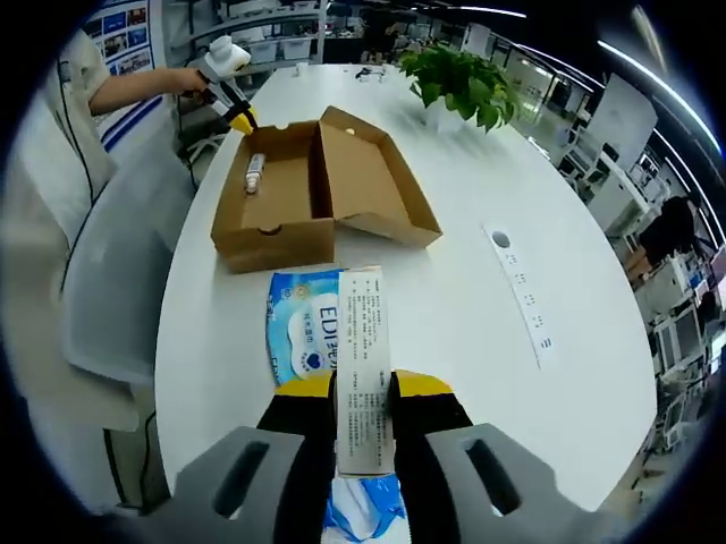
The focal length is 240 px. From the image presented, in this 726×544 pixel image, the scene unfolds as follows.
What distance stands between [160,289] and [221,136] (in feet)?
7.277

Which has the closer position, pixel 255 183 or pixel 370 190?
pixel 370 190

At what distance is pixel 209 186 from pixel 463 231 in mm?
522

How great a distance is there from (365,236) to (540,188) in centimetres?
59.2

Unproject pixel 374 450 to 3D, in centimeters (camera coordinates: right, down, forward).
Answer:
(0.5, 8.4, 8.6)

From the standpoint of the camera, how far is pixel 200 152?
1731mm

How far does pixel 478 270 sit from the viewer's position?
0.358 m

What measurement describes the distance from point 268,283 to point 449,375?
0.270 m

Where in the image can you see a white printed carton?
[364, 365]

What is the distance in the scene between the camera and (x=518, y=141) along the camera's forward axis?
2.448ft

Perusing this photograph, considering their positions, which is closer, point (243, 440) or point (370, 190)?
point (243, 440)

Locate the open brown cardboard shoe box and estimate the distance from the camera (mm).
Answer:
[309, 181], 428 mm

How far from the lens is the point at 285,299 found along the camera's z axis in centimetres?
26.5

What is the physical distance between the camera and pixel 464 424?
0.060 m

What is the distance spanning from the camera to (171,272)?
30.0 cm

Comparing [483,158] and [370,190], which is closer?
[370,190]

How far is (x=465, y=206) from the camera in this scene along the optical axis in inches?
17.31

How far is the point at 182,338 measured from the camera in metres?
0.250

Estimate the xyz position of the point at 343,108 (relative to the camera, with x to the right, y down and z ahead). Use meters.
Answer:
(-0.069, -0.533, 0.667)
